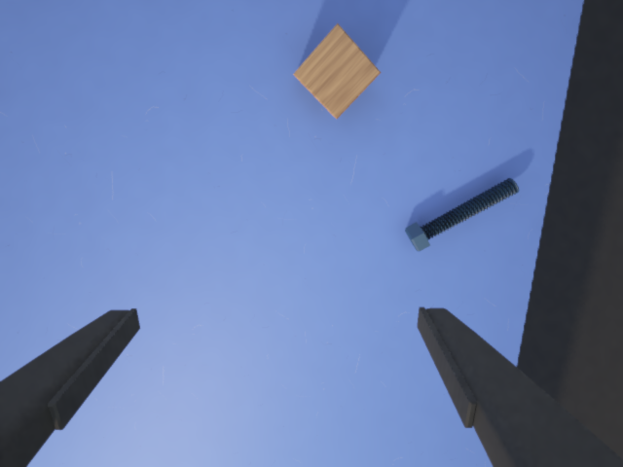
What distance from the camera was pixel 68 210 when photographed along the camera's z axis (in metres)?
0.338

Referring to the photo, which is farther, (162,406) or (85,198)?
(162,406)

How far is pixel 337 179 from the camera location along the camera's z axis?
0.331m

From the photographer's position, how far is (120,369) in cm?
40.6

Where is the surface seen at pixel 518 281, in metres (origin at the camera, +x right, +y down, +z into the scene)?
(0.213, 0.050, 0.374)

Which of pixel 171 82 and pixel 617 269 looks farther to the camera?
pixel 617 269

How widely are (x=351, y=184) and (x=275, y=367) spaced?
0.224 meters

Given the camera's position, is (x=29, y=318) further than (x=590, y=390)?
No

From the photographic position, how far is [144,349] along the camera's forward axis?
0.397 m

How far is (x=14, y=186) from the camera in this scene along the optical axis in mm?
329

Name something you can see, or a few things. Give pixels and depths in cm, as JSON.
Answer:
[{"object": "bolt", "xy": [459, 213], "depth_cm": 32.7}, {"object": "block", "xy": [337, 72], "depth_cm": 25.8}]

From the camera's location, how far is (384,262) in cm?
36.3

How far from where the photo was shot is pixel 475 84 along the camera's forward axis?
0.304 metres

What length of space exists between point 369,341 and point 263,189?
20.3 cm

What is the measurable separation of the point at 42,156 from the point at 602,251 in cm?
86.2

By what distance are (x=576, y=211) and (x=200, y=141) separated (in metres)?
0.760

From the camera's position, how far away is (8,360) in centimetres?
39.9

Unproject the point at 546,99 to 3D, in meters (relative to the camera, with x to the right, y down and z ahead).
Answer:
(0.200, -0.114, 0.309)
